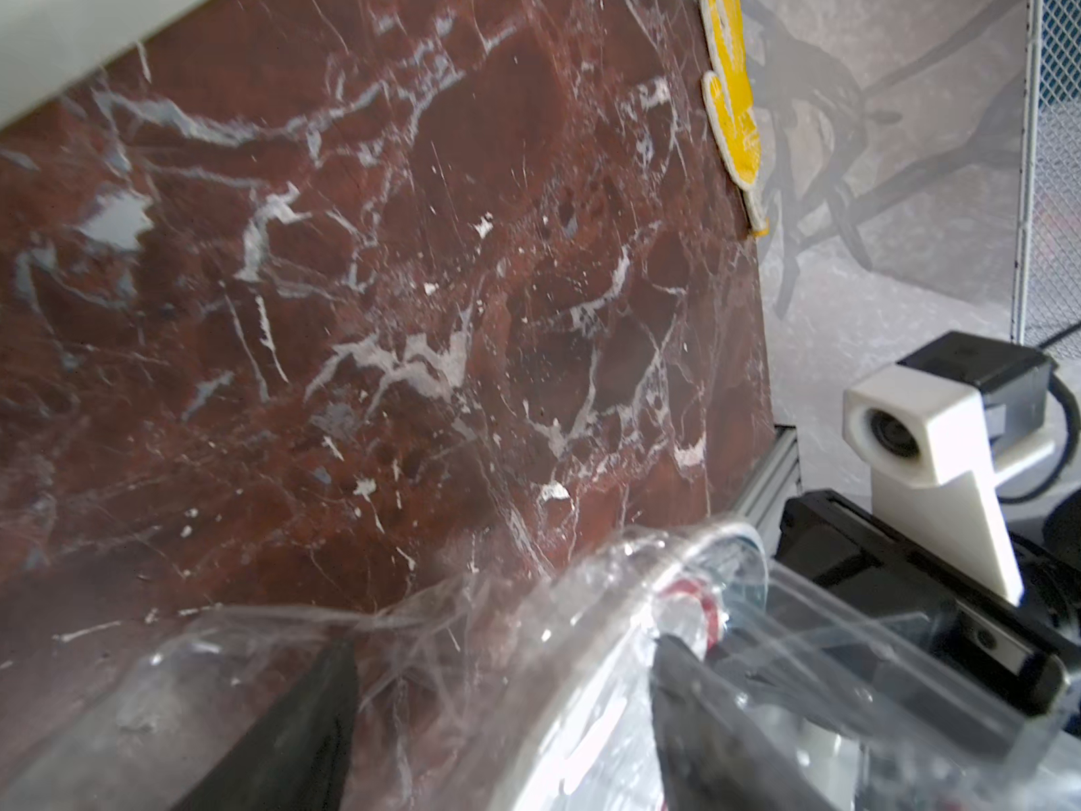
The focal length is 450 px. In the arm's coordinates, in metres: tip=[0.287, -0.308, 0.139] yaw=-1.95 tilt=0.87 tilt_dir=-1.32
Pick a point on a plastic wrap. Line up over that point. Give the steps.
Plastic wrap: at (488, 631)
Going straight down, the gripper lands at: (291, 535)
Gap right in the picture: about 0.108 m
Gap up in the picture: about -0.072 m
Picture right, in the arm's axes = (cos(yaw), sin(yaw)) = (cos(-1.95), sin(-1.95)) = (-0.370, -0.929)
Picture up, in the arm's axes = (-sin(yaw), cos(yaw)) = (0.929, -0.370)
Move = gap right * picture right + gap up * picture up = 0.108 * (-0.370, -0.929) + (-0.072) * (0.929, -0.370) = (-0.107, -0.074) m
New position = tip + move = (0.287, -0.308) + (-0.107, -0.074) = (0.180, -0.382) m
Distance to move = sqrt((-0.107)^2 + (-0.074)^2) = 0.130 m
Lined up to begin with (within 0.02 m)? 0.130 >= 0.02, so no
